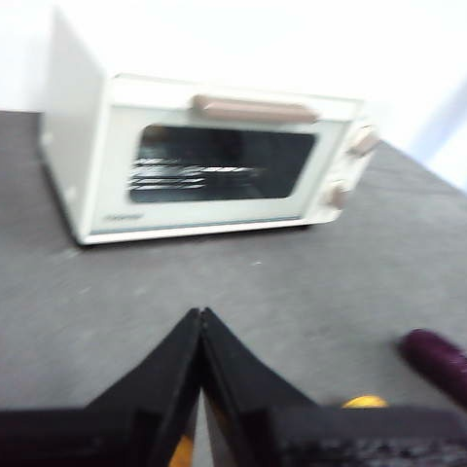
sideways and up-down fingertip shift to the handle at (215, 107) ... 1.2 centimetres right; 4.0 centimetres up.
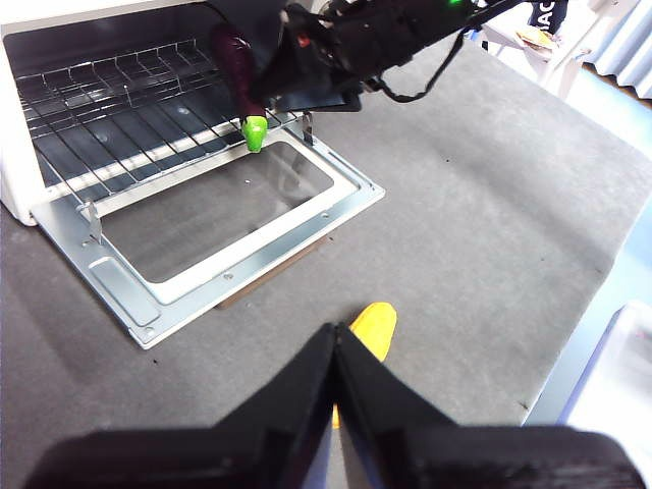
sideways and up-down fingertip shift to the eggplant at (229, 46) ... 10.2 centimetres left; 9.4 centimetres up.
